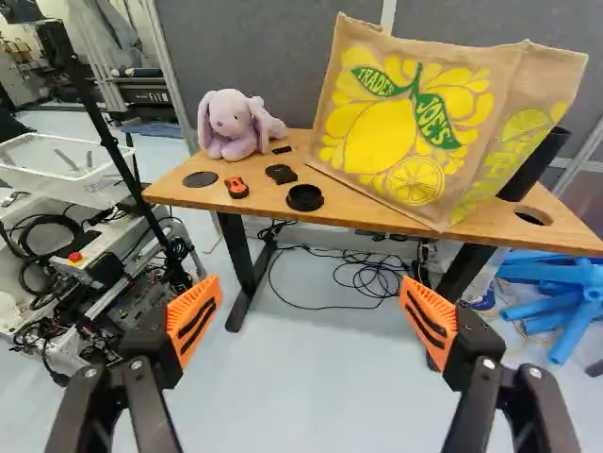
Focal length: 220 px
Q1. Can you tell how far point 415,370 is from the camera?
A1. ~88 cm

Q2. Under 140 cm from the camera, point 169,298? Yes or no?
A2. Yes

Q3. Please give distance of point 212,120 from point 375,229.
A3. ~52 cm

